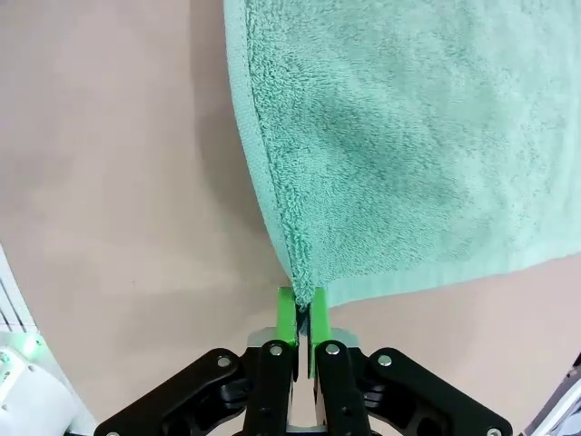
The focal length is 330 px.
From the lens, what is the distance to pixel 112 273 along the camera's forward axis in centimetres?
15.4

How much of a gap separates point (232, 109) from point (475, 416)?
5.56 inches

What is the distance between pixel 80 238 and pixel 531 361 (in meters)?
0.42

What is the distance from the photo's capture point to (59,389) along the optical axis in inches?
12.93

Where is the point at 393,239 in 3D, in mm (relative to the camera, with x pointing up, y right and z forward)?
(-8, 51, 158)

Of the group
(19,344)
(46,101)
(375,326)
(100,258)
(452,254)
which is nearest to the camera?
(46,101)

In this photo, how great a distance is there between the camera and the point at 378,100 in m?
0.13

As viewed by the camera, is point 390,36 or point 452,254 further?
point 452,254

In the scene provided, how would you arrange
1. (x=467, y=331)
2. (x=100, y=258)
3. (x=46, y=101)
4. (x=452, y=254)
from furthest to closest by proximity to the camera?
1. (x=467, y=331)
2. (x=452, y=254)
3. (x=100, y=258)
4. (x=46, y=101)

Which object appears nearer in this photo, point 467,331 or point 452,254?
point 452,254

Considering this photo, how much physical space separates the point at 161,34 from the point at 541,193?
0.23 metres

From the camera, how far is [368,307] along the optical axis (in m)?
0.19

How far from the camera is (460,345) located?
0.22m

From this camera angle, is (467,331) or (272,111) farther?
(467,331)

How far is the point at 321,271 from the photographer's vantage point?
6.18 inches

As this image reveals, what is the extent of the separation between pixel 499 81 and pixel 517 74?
0.02m

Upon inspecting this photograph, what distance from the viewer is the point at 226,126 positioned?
135 mm

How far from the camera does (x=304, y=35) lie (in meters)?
0.12

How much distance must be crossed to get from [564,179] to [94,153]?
10.93 inches

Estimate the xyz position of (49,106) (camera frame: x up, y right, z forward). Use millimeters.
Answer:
(54, -112, 115)

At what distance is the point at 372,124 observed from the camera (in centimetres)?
13.2

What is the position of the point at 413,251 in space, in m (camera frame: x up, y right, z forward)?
(-0.015, 0.064, 0.164)

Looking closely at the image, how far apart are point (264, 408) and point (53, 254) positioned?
5.60 inches
